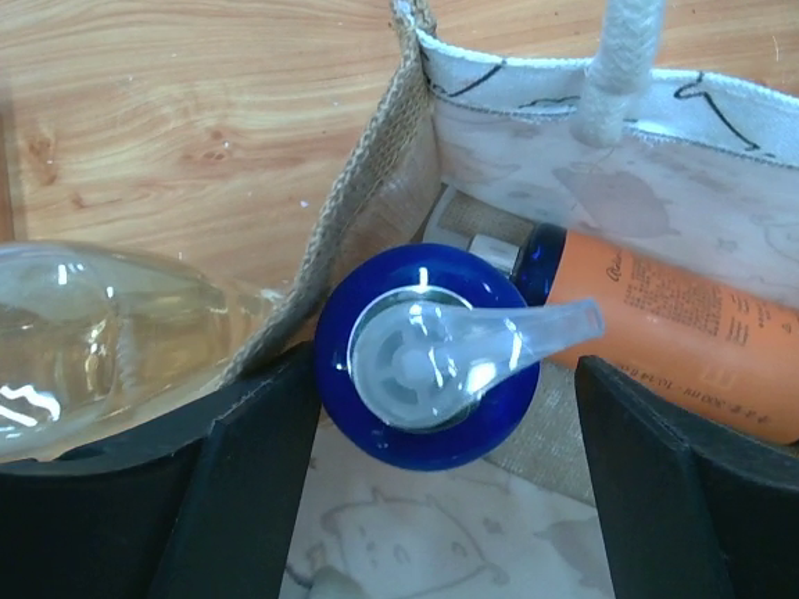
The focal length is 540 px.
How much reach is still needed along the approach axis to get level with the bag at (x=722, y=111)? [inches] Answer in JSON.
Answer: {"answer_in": 1.6}
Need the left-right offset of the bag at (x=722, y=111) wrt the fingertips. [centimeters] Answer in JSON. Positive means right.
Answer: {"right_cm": 6.7}
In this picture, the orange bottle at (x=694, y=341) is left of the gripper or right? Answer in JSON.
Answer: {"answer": "right"}
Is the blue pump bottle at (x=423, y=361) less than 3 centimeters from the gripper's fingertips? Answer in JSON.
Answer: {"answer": false}
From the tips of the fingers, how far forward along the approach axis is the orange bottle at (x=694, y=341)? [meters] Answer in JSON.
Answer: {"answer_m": 0.041}
